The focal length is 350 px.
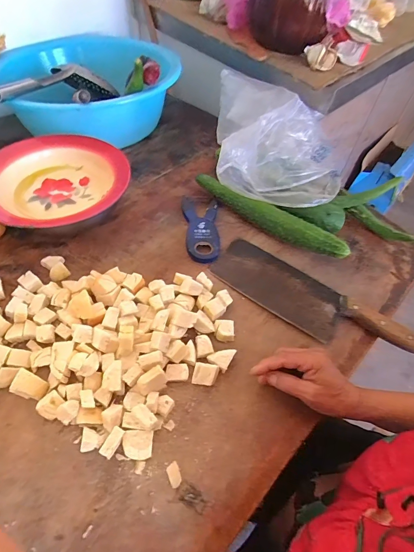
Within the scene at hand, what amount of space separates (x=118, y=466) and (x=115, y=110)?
1.861 ft

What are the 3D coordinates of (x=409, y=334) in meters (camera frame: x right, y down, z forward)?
(0.288, 0.083, 0.492)

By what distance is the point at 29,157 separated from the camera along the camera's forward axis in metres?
0.575

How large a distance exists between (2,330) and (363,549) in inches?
17.38

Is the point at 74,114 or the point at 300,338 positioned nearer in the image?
the point at 300,338

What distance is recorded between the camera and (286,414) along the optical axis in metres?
0.442

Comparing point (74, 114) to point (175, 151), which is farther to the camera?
point (175, 151)

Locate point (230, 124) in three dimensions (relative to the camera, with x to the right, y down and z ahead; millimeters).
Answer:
(47, -299, 684)

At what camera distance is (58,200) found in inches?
21.69

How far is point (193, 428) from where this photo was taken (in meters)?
0.422

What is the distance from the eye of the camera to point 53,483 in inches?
14.83

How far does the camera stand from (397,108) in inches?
45.99

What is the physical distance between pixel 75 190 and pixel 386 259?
543mm

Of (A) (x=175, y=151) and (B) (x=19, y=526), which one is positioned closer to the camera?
(B) (x=19, y=526)

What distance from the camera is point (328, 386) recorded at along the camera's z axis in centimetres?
40.2

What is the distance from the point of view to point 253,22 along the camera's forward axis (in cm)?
69.9

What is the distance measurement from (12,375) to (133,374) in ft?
0.475

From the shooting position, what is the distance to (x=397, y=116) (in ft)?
3.969

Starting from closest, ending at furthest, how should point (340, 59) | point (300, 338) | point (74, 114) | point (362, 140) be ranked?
point (300, 338), point (74, 114), point (340, 59), point (362, 140)

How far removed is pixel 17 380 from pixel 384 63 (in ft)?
2.989

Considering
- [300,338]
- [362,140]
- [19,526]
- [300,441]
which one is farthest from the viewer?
[362,140]

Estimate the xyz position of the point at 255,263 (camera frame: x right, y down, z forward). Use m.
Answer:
(0.078, -0.021, 0.559)

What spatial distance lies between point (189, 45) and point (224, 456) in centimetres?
91.7
